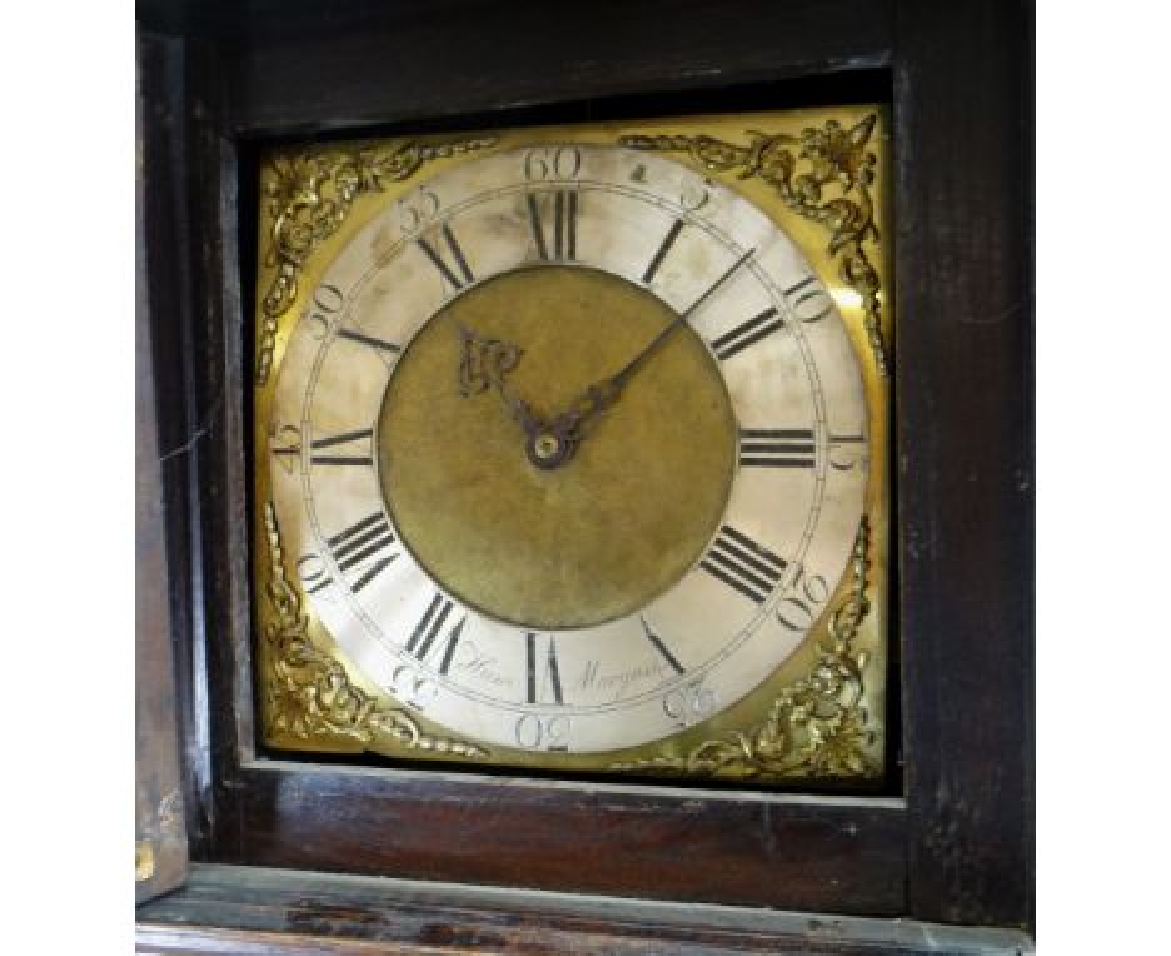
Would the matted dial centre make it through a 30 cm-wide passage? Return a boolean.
True
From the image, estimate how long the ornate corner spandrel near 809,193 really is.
14.8 cm.
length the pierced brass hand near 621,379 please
11.8 cm.
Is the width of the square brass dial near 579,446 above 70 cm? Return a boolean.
False
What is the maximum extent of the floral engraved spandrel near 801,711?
11.9 cm.
